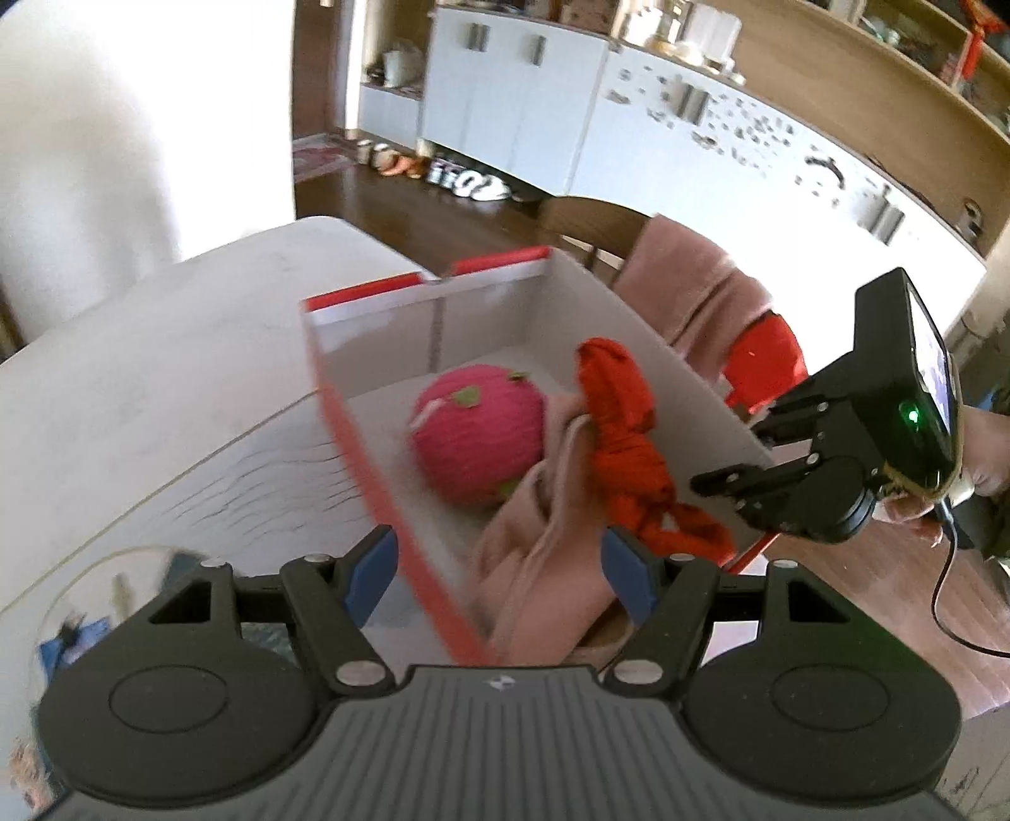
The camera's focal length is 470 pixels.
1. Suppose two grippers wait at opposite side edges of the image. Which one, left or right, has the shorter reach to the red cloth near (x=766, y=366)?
right
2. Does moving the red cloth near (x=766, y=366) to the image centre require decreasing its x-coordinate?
yes
